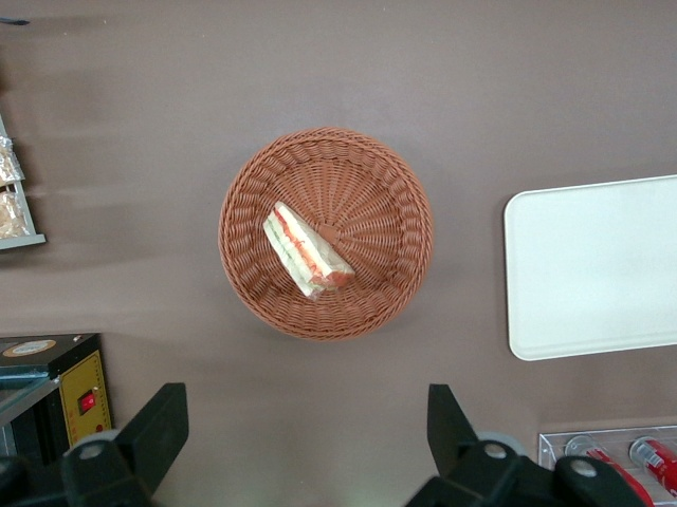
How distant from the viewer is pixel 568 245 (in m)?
0.62

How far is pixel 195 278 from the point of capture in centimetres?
62.6

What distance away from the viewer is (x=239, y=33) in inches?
22.38

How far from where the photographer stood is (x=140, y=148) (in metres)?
0.59

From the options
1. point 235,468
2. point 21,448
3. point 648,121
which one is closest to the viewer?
point 21,448

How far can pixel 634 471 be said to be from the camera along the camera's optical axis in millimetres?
680

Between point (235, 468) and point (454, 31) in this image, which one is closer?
point (454, 31)

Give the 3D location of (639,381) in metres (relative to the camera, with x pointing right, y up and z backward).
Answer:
(0.484, -0.200, -0.663)

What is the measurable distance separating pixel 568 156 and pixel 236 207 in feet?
1.60

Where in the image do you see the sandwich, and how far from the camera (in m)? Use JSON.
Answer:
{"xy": [306, 248], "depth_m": 0.519}

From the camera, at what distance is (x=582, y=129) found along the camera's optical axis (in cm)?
59.5

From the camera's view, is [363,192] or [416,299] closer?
[363,192]

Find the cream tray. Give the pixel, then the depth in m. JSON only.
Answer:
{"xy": [592, 264], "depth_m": 0.627}

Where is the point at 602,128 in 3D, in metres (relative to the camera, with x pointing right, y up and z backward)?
(0.381, 0.191, -0.595)

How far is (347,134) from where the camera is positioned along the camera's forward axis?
21.14 inches

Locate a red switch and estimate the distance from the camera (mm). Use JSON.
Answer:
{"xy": [88, 401], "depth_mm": 603}

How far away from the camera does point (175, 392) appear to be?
0.14 meters

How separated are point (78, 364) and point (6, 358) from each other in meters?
0.09

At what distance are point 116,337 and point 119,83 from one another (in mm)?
379

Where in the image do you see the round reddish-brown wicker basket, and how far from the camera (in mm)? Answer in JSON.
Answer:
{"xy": [389, 189], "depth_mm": 586}

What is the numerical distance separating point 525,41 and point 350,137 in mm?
290
